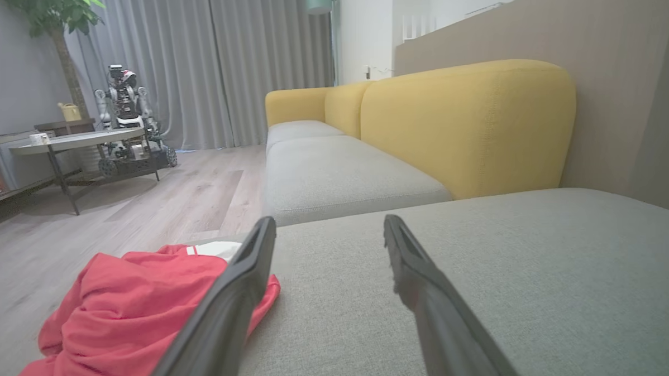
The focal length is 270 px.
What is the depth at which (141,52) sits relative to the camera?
3247mm

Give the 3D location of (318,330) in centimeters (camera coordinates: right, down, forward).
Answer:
(-1.8, 15.5, 29.9)

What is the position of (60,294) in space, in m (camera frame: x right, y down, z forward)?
(-1.032, 0.402, 0.956)

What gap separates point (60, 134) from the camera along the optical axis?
2.130m

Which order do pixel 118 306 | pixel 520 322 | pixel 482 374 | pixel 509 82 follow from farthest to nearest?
1. pixel 509 82
2. pixel 520 322
3. pixel 118 306
4. pixel 482 374

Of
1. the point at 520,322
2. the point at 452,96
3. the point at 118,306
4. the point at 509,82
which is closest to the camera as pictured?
the point at 118,306

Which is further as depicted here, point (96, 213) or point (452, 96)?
point (96, 213)

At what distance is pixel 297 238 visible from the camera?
49.2 cm

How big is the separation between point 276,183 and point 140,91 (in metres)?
2.541

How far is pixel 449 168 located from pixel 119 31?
13.839 feet

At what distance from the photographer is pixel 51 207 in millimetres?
1839

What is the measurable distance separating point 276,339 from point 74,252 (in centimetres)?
153.3

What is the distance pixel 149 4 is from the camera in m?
3.123

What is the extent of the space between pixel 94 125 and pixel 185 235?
2.184 meters

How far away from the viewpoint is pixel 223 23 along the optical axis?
3.347 m

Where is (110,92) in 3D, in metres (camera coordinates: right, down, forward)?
(-2.021, -0.860, 2.322)

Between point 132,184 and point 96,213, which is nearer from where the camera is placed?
point 96,213

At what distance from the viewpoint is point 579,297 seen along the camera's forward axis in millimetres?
320

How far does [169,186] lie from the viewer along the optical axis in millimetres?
2170

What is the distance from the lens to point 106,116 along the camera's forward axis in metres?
2.368

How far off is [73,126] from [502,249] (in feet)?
10.433

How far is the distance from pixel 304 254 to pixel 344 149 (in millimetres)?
890

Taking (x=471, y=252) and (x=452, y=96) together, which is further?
(x=452, y=96)
